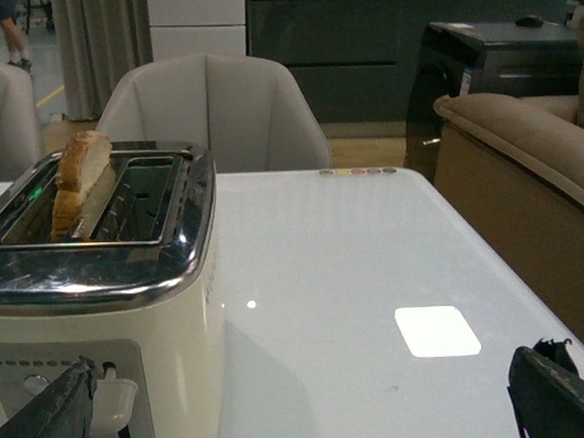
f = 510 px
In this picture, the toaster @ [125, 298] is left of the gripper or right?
left
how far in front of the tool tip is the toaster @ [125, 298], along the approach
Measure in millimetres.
132
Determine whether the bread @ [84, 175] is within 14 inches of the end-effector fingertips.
Yes.
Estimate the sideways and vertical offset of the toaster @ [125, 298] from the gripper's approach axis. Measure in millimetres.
left by 66 / down by 78
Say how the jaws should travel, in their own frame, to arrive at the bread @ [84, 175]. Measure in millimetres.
left by 114 / down by 57 / forward by 245
